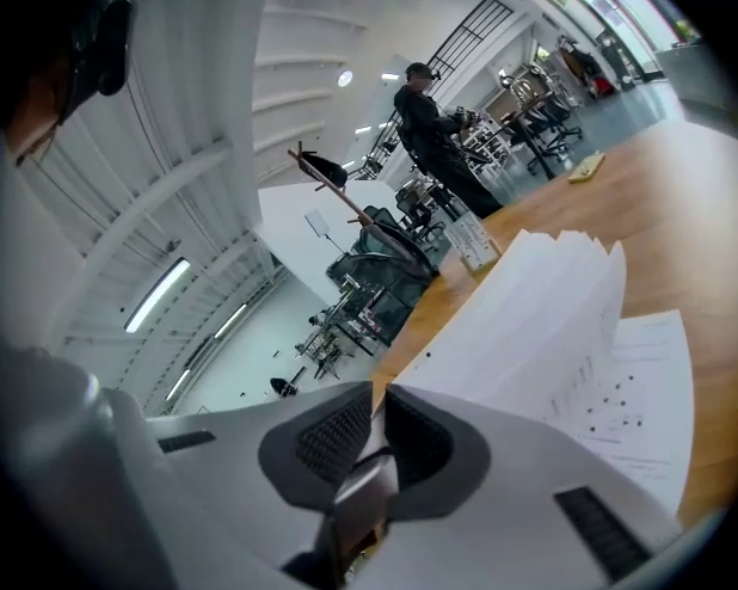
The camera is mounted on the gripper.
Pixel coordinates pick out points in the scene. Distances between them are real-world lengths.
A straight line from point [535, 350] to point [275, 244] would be 3402 mm long.
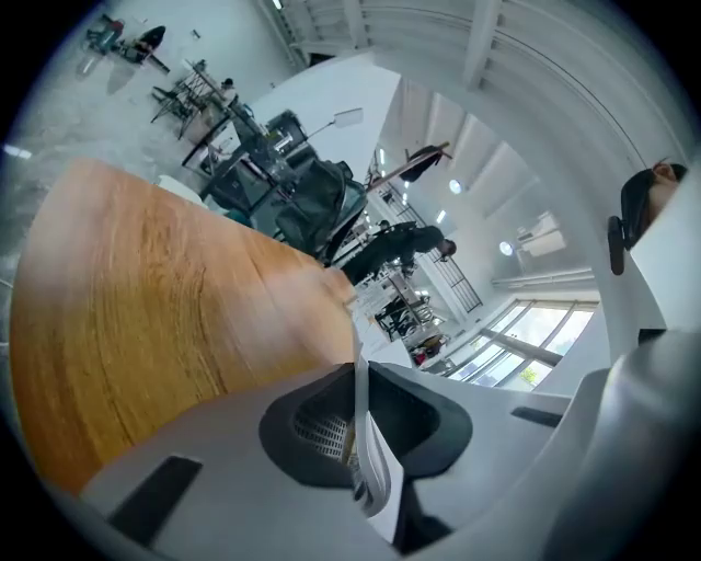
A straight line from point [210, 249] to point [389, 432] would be 264 mm long.
